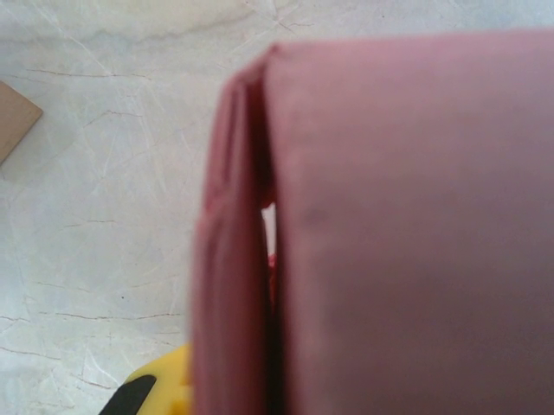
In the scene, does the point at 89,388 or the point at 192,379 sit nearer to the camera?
the point at 192,379

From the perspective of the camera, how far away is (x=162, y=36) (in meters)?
0.134

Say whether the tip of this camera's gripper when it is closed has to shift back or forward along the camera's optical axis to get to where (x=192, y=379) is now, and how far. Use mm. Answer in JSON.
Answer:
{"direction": "back", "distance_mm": 31}

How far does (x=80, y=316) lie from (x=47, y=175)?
52 mm

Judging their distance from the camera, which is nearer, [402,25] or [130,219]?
[130,219]

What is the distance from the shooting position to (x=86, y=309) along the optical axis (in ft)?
0.395

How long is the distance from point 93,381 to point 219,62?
128 mm

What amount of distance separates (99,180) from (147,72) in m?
0.046

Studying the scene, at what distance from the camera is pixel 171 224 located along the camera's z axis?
0.127m

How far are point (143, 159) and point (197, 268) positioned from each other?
46mm

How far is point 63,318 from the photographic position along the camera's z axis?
119 millimetres

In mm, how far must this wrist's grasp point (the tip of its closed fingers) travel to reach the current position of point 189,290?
46

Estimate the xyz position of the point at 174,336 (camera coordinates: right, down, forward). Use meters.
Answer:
(-0.036, 0.047, 0.124)

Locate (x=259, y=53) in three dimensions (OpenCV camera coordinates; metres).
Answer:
(-0.005, -0.064, 0.138)

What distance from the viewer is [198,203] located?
129 millimetres

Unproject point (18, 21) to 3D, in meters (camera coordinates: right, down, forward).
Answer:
(-0.096, -0.071, 0.127)

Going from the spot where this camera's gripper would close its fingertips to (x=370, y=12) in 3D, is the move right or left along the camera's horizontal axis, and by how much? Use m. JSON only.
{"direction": "right", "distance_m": 0.043}

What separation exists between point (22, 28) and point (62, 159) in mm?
53

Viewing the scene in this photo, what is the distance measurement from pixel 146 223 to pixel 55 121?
51 millimetres

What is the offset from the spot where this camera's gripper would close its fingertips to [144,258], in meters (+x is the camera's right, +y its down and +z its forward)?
(-0.048, -0.017, 0.032)

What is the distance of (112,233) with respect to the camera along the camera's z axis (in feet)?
0.408

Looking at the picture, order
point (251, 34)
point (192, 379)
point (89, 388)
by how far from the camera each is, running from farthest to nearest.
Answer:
point (251, 34) → point (89, 388) → point (192, 379)

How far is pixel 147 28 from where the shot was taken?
134 millimetres

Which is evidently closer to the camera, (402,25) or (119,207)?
(119,207)

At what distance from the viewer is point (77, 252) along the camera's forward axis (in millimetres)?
122

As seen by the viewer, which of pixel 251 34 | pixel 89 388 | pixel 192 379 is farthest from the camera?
pixel 251 34

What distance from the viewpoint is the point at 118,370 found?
0.120m
